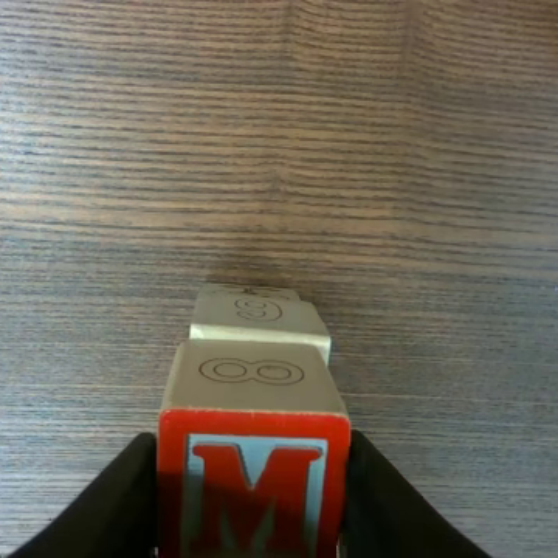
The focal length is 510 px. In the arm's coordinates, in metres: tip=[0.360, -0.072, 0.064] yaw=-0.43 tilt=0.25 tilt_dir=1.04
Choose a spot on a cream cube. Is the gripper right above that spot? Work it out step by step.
Cream cube: pixel (256, 310)
Spot straight below the gripper: (245, 458)
Error right in the picture ≈ 0.003 m
Error up in the picture ≈ 0.019 m
Picture right, in the arm's axes = (cos(yaw), sin(yaw)) = (cos(-0.43), sin(-0.43)) = (0.909, -0.417)
Picture up, in the arm's axes = (-sin(yaw), cos(yaw)) = (0.417, 0.909)
Move = error right × picture right + error up × picture up = 0.003 × (0.909, -0.417) + 0.019 × (0.417, 0.909) = (0.011, 0.016) m
Goal = tip + move = (0.360, -0.072) + (0.011, 0.016) = (0.371, -0.056) m
Distance to move = √(0.011² + 0.016²) = 0.019 m
Lined up (within 0.02 m)? 0.019 < 0.02, so yes
